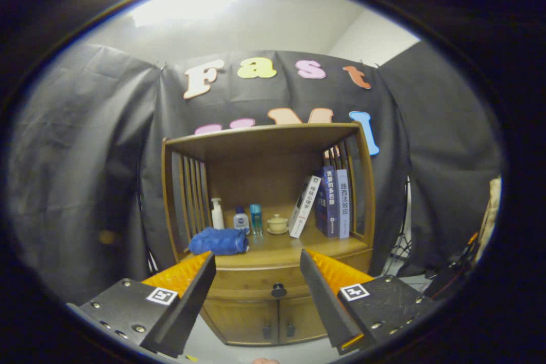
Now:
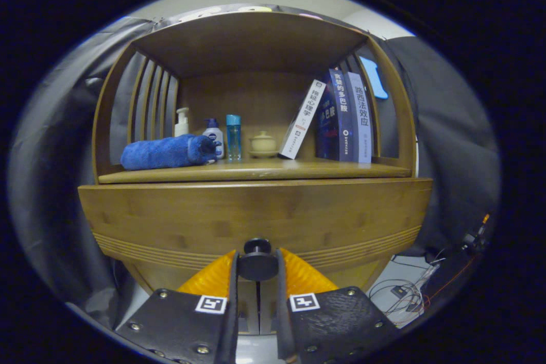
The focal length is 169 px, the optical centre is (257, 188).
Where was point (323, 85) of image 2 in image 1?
[319, 180]
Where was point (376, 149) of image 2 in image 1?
[352, 226]
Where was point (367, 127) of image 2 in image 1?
[346, 214]
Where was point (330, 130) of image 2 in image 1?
[323, 214]
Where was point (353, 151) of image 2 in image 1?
[337, 231]
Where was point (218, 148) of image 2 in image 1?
[246, 226]
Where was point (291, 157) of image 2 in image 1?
[297, 237]
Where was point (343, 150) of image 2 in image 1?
[330, 231]
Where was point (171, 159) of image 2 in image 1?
[227, 252]
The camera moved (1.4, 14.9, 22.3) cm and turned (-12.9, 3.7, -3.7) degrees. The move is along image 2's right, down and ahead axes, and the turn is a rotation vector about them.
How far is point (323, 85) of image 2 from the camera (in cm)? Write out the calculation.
Match in image 1: (319, 180)
Lens distortion: too large to triangulate
Estimated depth ≈ 32.0 cm
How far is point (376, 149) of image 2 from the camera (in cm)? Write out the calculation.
Match in image 1: (352, 226)
Lens distortion: too large to triangulate
Estimated depth ≈ 28.9 cm
